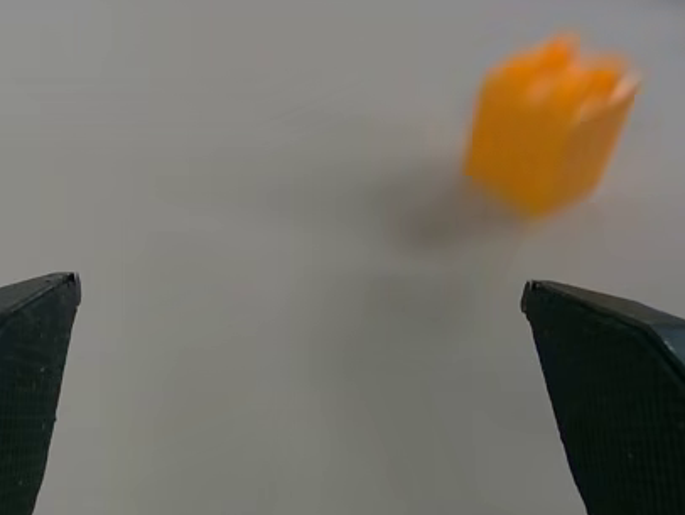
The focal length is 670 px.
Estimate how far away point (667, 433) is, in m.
0.068
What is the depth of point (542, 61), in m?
0.201
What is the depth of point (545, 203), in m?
0.200
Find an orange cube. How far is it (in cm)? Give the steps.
Location: (554, 105)
Opposite edges: (480, 95), (611, 152)
Size in the image = √((611 - 480)² + (152 - 95)²) = 143 px
Physical size ≈ 4.3 cm
Depth = focal length · physical size / size in the image = 670 · 4.3 / 143 = 20.1 cm
